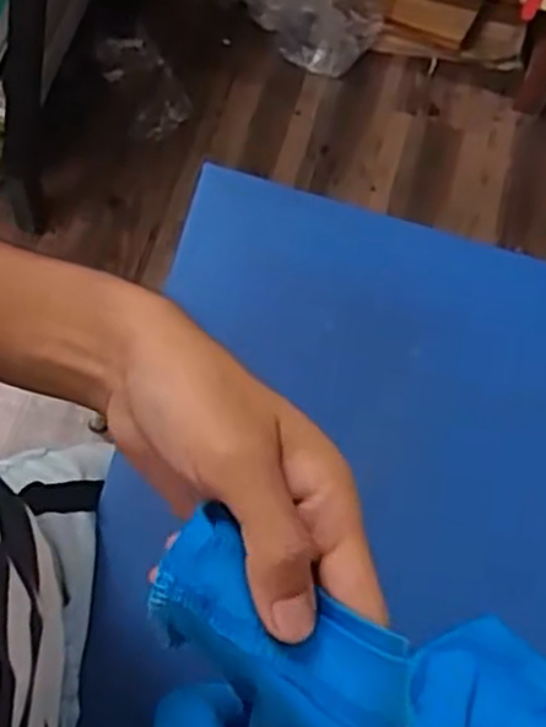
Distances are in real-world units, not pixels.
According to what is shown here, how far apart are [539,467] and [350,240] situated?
27.9 cm

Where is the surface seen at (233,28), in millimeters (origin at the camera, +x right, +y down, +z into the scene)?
(-87, -696, 1837)

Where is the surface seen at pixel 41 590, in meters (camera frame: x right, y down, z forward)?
(-0.137, 0.133, 0.511)

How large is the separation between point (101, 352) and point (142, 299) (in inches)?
0.99

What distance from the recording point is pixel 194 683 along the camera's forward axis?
606 mm

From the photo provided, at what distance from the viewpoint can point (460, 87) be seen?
6.283 feet

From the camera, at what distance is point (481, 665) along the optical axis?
69.9 cm

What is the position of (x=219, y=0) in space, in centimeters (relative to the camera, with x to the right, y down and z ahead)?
(-11.6, -74.5, 181.1)

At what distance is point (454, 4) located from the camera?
180.8 cm

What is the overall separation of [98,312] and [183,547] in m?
0.100

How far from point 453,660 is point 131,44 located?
4.931ft

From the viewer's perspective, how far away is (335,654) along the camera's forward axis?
0.277 metres

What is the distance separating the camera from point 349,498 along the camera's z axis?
28.1 cm

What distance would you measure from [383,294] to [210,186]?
191 millimetres

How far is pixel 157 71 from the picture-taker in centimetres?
181.4

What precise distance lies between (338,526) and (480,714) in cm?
46.9

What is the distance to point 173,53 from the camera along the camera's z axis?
1914mm

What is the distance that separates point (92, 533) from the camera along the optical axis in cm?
68.1
